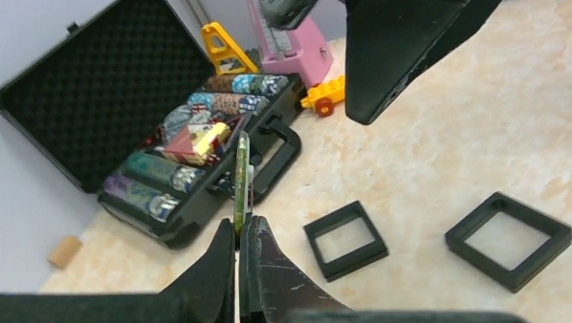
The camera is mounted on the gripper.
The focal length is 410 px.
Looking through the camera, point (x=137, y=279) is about 0.541m away.
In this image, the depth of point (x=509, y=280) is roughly 0.346m.
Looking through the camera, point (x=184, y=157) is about 0.584m away.
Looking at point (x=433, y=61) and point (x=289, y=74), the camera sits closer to point (x=433, y=61).
